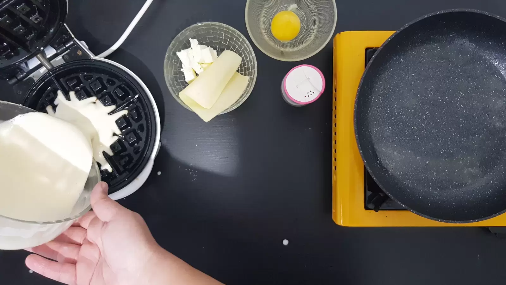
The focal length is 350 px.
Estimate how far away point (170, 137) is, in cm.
48.8
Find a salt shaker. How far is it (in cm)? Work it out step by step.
Location: (302, 85)
Endpoints: (284, 99), (321, 71)
Apparent size = sqrt((321 - 284)**2 + (99 - 71)**2) = 46 px
Actual size ~ 6.0 cm
Depth = focal length * actual size / apparent size = 350 * 6.0 / 46 = 45.7 cm
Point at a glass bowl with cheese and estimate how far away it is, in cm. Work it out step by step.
Location: (217, 44)
Endpoints: (164, 62), (253, 52)
Apparent size = sqrt((253 - 164)**2 + (62 - 52)**2) = 90 px
Actual size ~ 12.6 cm
Depth = focal length * actual size / apparent size = 350 * 12.6 / 90 = 49.0 cm
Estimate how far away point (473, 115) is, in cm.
41.7
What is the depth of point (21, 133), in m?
0.375
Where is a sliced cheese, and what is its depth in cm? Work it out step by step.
Location: (222, 100)
Endpoints: (194, 112), (249, 78)
Apparent size = sqrt((249 - 194)**2 + (112 - 78)**2) = 65 px
Actual size ~ 8.6 cm
Depth = focal length * actual size / apparent size = 350 * 8.6 / 65 = 46.3 cm
